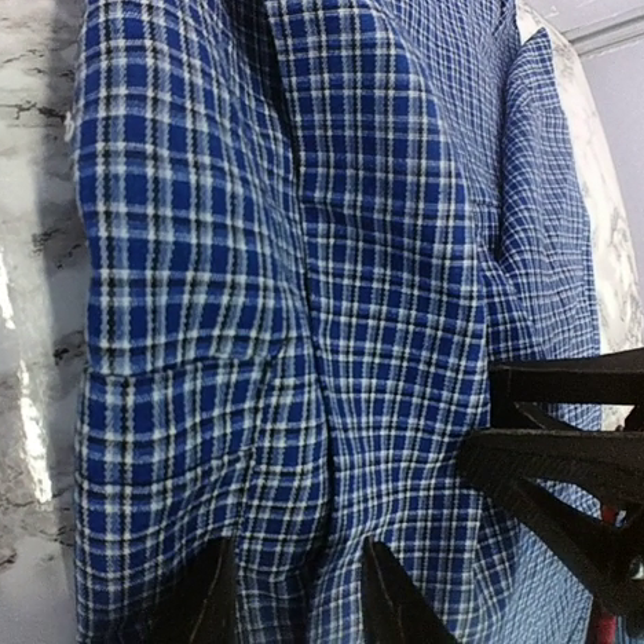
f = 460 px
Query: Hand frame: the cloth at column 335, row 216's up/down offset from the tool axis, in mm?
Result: Looks like 65mm up.
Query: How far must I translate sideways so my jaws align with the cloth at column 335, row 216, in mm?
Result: About 8mm to the right, I think.
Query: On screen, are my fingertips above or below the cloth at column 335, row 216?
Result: The fingertips appear below the cloth at column 335, row 216 in the image.
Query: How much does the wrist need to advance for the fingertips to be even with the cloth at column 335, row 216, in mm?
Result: Something like 44mm.
